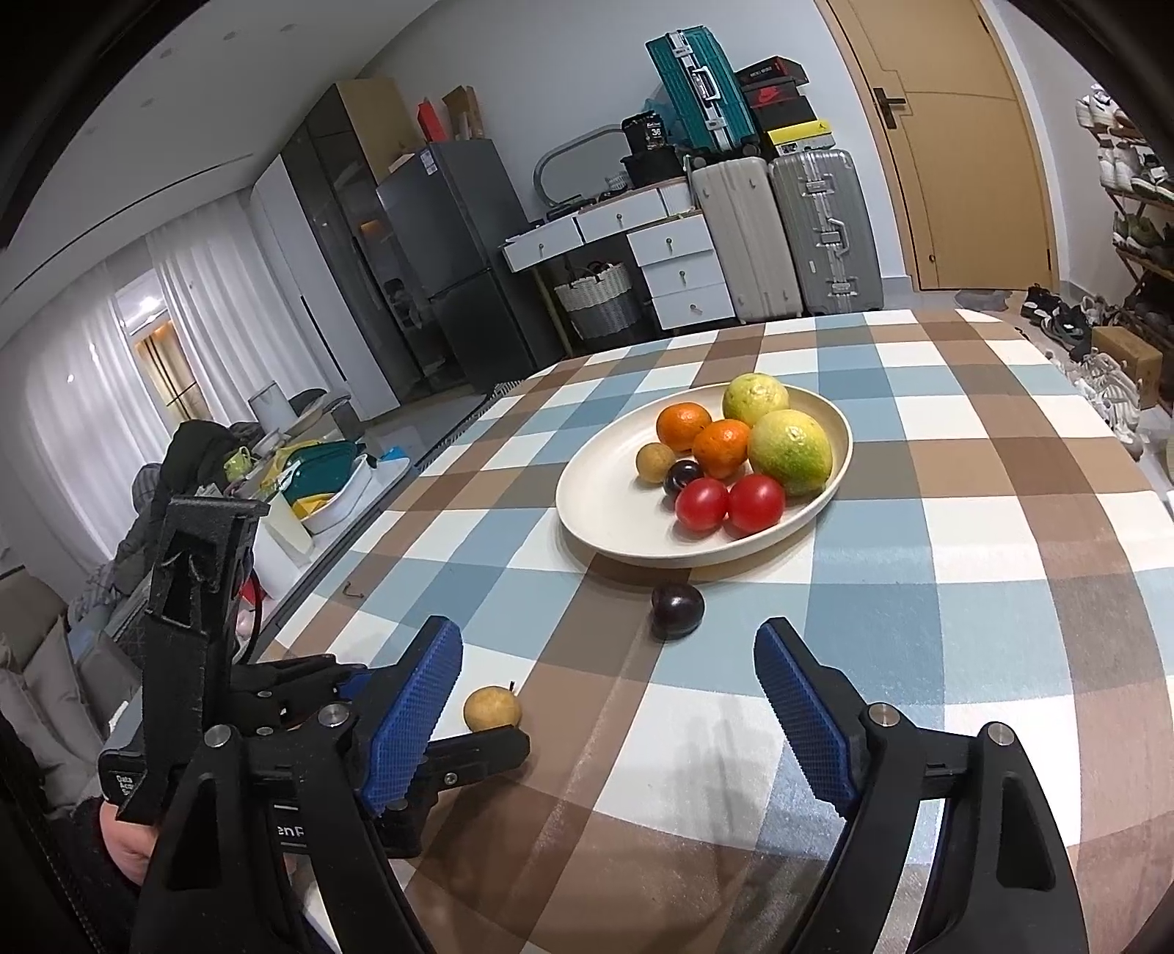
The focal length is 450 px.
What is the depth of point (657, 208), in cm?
162.7
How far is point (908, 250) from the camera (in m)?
1.61
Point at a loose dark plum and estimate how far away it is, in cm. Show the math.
Pixel: (676, 609)
Opposite edges: (677, 583), (677, 641)
Apparent size = 641 - 583 = 58 px
Physical size ≈ 2.8 cm
Distance = focal length × physical size / apparent size = 450 × 2.8 / 58 = 21.7 cm
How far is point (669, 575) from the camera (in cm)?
24.7
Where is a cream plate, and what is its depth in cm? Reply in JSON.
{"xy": [587, 505], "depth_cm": 31.4}
